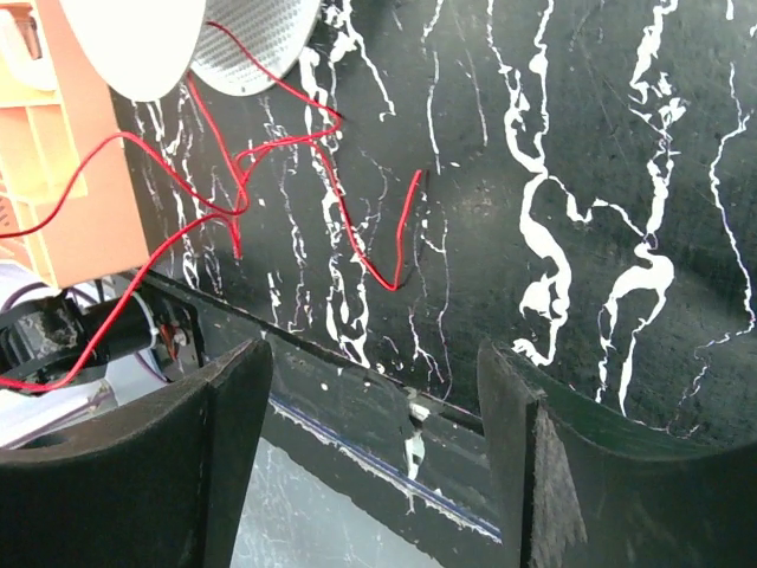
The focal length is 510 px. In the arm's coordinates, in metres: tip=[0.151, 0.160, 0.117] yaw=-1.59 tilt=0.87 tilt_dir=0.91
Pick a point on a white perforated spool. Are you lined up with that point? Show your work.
White perforated spool: pixel (270, 24)
Where the gripper would land if it went straight down: (548, 260)
Gap right in the image ≈ -0.186 m
Gap up in the image ≈ 0.101 m
Image right, in the arm's axes = (cos(yaw), sin(yaw)) = (cos(-1.59), sin(-1.59)) = (-0.019, -1.000)
Image up, in the arm's axes = (-sin(yaw), cos(yaw)) = (1.000, -0.019)
Move = gap right · image right + gap up · image up = -0.186 · (-0.019, -1.000) + 0.101 · (1.000, -0.019) = (0.105, 0.184) m
Target = tip + move = (0.151, 0.160) + (0.105, 0.184) = (0.256, 0.344) m
Distance to move = √(0.105² + 0.184²) = 0.212 m
Lined up (within 0.02 m)? 0.212 ≥ 0.02, so no
